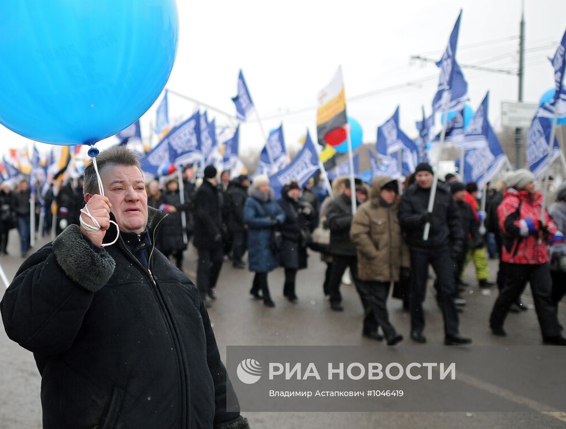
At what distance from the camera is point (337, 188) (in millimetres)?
8781

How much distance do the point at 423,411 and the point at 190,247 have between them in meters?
12.9

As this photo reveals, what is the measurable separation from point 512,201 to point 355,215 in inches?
73.8

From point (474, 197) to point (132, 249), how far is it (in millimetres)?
9989

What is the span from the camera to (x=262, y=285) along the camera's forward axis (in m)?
8.69

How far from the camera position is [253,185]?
9.09 metres

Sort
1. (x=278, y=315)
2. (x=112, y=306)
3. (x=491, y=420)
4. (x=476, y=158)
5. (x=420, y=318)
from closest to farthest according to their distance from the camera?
(x=112, y=306) < (x=491, y=420) < (x=420, y=318) < (x=278, y=315) < (x=476, y=158)

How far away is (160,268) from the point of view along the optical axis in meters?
2.26

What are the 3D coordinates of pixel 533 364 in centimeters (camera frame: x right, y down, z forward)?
(251, 150, 606)

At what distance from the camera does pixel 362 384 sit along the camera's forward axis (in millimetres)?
5373

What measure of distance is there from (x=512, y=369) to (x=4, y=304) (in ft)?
17.1

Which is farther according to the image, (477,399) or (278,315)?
(278,315)

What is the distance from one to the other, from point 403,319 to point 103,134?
20.7 feet

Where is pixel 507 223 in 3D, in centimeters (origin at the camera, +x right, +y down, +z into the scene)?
(259, 10, 687)

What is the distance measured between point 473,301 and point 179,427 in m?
7.82

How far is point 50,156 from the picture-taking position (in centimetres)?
2035

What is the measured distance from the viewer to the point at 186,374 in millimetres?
2088

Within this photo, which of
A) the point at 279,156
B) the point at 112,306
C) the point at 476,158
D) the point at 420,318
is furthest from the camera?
the point at 279,156

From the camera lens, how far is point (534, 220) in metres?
6.78

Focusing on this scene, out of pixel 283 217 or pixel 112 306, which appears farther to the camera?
pixel 283 217

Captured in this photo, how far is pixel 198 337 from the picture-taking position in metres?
2.25

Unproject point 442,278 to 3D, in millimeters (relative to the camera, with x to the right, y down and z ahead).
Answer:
(1773, 709, 6635)

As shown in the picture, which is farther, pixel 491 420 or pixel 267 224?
pixel 267 224
